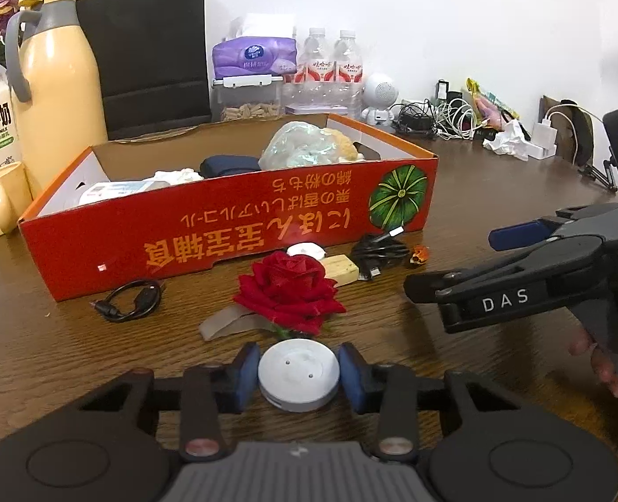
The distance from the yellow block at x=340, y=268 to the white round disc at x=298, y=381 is 0.096 m.
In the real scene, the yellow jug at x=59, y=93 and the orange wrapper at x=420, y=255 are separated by 0.453 m, point to point.
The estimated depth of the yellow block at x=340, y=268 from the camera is 0.220 m.
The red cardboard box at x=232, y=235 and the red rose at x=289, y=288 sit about 0.072 m from each other.
